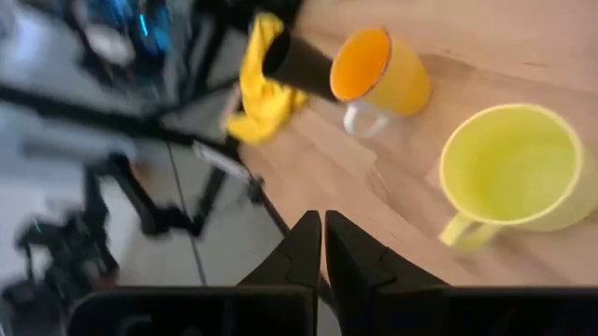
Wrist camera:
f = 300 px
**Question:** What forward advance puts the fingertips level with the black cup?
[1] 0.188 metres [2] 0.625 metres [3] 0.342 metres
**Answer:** 3

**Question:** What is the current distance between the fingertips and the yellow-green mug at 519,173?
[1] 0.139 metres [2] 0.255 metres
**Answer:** 2

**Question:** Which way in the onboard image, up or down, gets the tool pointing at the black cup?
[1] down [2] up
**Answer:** 2

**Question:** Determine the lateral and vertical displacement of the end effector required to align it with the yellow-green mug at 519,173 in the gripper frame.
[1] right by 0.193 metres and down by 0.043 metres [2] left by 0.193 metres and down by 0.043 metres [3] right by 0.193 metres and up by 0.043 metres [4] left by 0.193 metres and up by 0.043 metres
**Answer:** 1

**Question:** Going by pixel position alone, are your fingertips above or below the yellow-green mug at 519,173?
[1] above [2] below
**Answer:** 2

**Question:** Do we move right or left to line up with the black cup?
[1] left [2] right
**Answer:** 1

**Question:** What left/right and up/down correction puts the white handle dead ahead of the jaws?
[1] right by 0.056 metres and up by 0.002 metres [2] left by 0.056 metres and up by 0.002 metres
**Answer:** 1

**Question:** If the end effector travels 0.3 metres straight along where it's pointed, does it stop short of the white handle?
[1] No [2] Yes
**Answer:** 1

